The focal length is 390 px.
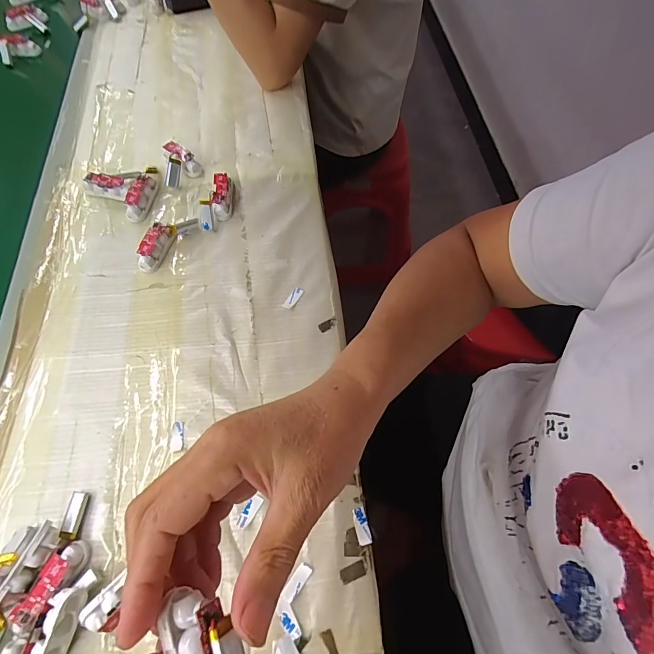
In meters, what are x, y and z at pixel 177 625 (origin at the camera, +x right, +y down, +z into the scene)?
(-0.064, 0.128, 0.167)

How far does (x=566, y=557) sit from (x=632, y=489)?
0.080 m

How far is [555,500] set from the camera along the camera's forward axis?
270 mm

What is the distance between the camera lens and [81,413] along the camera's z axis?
13.97 inches

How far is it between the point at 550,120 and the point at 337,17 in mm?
991

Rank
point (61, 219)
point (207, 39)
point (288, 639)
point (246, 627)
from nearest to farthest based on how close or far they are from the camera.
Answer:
1. point (246, 627)
2. point (288, 639)
3. point (61, 219)
4. point (207, 39)

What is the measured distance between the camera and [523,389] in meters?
0.414

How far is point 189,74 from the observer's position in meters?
0.580

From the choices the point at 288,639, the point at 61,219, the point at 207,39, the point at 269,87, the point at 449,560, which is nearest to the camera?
the point at 288,639

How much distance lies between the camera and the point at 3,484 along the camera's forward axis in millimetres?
327

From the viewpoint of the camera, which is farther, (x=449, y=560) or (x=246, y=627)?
(x=449, y=560)

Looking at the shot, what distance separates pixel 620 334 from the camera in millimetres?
229

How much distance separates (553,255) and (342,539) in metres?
0.259

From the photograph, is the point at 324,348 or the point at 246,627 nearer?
the point at 246,627

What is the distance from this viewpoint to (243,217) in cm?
45.2

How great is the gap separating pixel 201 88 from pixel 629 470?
655 millimetres

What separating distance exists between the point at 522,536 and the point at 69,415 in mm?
405

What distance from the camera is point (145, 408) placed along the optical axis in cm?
35.7

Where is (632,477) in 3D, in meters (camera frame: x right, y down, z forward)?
(0.169, 0.083, 0.217)

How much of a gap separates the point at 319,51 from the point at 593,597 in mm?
788

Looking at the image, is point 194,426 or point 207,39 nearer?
point 194,426

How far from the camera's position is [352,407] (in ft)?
0.698

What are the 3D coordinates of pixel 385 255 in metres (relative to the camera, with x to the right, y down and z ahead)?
(0.212, -0.258, 1.414)
